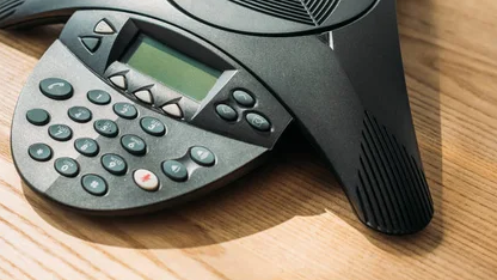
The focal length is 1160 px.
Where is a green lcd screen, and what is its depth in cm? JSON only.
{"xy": [171, 67], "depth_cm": 81.2}
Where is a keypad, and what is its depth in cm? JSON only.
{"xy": [127, 140], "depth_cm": 76.7}
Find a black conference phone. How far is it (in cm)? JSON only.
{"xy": [221, 66], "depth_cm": 79.8}
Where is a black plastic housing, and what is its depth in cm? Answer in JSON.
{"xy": [278, 30], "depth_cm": 80.8}
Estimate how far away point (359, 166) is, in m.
0.76
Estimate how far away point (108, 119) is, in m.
0.78
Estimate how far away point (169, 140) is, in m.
0.77
